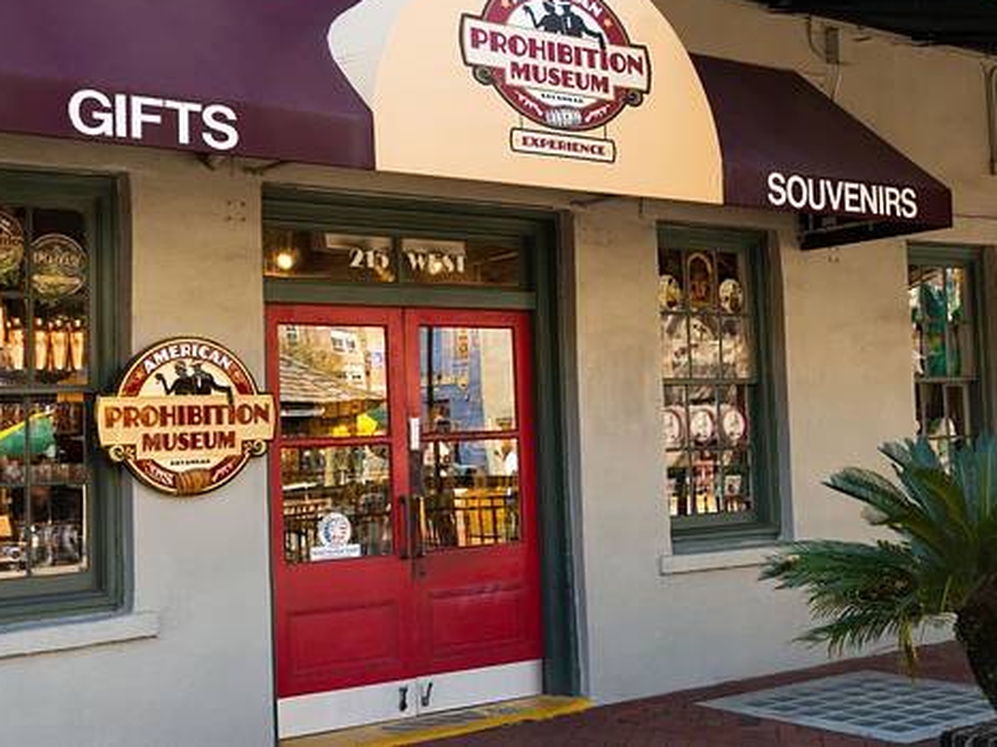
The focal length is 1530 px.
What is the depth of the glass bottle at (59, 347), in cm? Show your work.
Opposite edges: (60, 315), (60, 373)
True span ~ 26.3 cm
Apparent span = 373 - 315 = 58 px
Distance = focal length * true span / apparent span = 1530 * 26.3 / 58 = 693.8 cm
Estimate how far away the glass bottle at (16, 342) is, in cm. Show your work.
Opposite edges: (15, 320), (15, 370)
True span ~ 22.7 cm
Apparent span = 370 - 320 = 50 px
Distance = focal length * true span / apparent span = 1530 * 22.7 / 50 = 694.6 cm
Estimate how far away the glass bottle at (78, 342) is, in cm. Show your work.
Opposite edges: (77, 318), (76, 372)
True span ~ 25.1 cm
Apparent span = sqrt((77 - 76)**2 + (372 - 318)**2) = 54 px
Distance = focal length * true span / apparent span = 1530 * 25.1 / 54 = 711.2 cm
